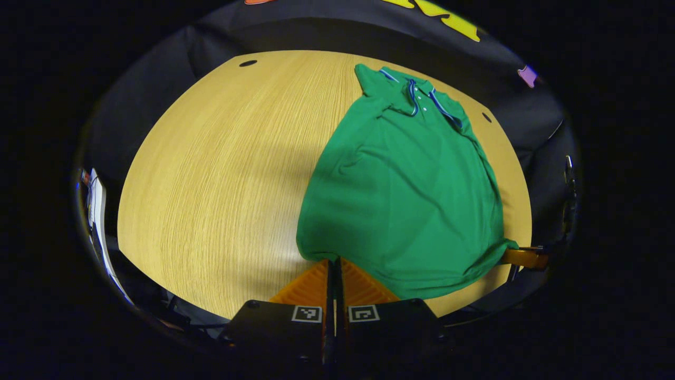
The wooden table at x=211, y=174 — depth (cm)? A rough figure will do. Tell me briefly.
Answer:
The distance from the camera to the wooden table at x=211, y=174 is 19cm.
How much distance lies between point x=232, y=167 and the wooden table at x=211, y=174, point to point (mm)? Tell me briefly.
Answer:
Point x=232, y=167 and the wooden table at x=211, y=174 sit about 38mm from each other.
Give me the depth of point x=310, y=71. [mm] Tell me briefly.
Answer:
Point x=310, y=71 lies at roughly 323mm from the camera.
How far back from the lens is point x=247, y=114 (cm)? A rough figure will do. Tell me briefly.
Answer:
The estimated depth of point x=247, y=114 from the camera is 24cm.
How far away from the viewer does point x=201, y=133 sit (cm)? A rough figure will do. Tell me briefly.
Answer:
From the lens, point x=201, y=133 is about 22cm away.
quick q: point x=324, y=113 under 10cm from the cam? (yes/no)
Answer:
no
